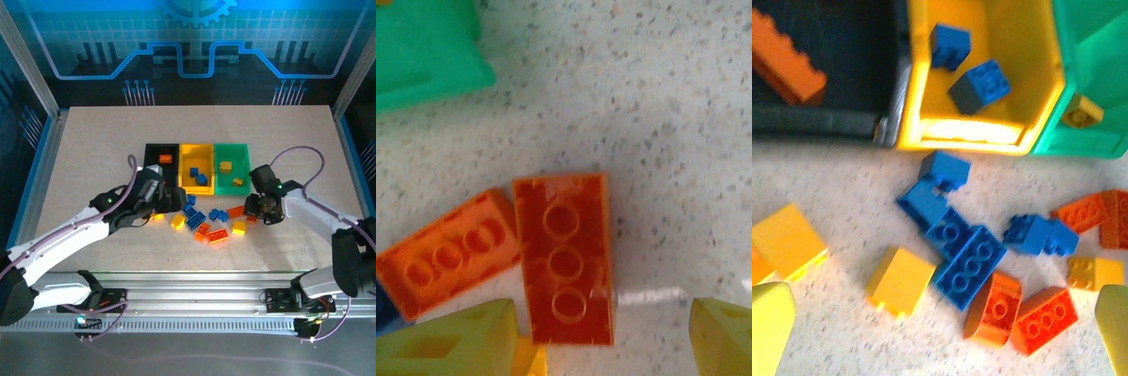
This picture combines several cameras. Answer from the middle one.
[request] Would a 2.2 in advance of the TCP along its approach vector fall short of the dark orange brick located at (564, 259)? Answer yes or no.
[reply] no
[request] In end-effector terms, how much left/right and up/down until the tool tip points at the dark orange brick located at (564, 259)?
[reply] left 0.5 in, up 0.1 in
